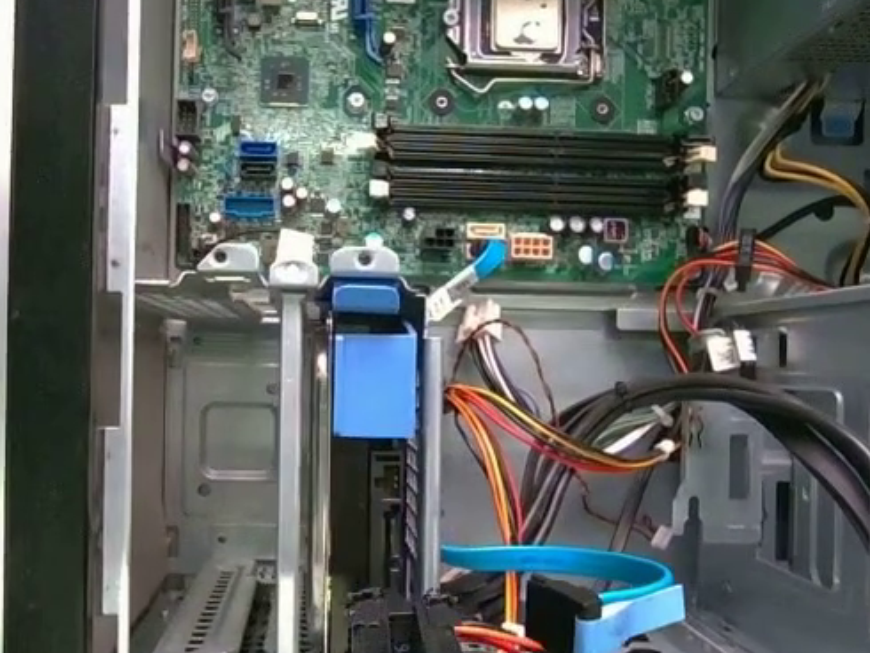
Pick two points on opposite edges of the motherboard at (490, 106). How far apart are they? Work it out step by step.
Real size ~ 24.7 cm
Endpoints: (176, 106), (705, 106)
Size in the image = 705 - 176 = 529 px
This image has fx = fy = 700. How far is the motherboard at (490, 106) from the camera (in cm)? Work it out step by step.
Depth = focal length * real size / size in the image = 700 * 24.7 / 529 = 32.7 cm
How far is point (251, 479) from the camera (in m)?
0.335
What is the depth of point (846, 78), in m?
0.318
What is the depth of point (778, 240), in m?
0.342
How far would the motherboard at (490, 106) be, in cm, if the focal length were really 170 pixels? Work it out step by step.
Depth = focal length * real size / size in the image = 170 * 24.7 / 529 = 7.9 cm
